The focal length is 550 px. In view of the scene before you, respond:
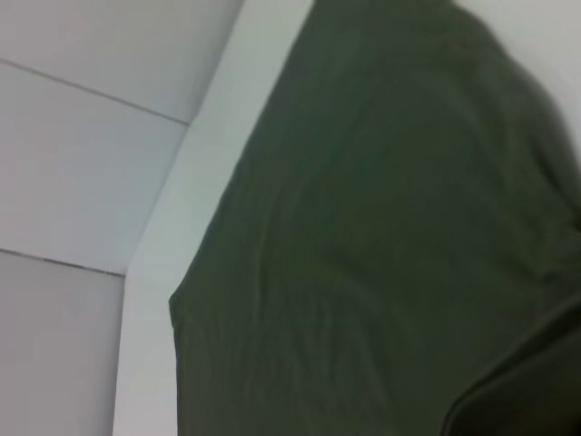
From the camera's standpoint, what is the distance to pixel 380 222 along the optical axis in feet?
1.18

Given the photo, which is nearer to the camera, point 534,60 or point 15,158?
point 534,60

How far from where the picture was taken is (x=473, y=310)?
0.882 ft

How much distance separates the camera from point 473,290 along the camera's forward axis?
27.2cm

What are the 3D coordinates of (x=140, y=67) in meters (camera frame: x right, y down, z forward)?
(-0.248, -0.242, 0.881)

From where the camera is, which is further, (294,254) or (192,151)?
(192,151)

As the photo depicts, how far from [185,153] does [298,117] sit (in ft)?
1.53

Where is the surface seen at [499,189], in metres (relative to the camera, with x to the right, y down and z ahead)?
(0.099, -0.015, 0.270)

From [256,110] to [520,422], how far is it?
498mm

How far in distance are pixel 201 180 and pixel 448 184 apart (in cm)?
55.6

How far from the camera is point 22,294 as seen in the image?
3.426 ft

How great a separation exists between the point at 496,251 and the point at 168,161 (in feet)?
2.72

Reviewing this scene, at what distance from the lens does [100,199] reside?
1043 millimetres

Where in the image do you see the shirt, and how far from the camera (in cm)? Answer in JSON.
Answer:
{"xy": [363, 228], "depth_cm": 37.6}

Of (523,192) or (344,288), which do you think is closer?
(523,192)

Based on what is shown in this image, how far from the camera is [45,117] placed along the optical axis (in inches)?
35.89

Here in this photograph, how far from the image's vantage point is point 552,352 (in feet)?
0.73

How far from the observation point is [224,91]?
2.677 ft
